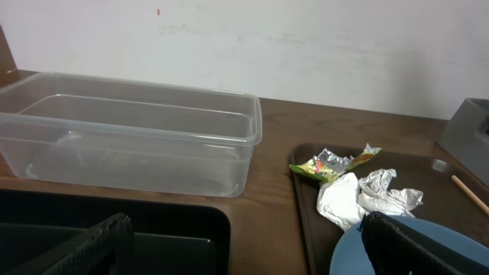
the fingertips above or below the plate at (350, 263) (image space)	above
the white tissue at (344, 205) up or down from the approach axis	down
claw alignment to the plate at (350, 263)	10.1 cm to the right, then 14.0 cm down
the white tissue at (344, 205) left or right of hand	right
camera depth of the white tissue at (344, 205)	30.6 cm
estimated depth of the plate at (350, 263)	23.6 cm
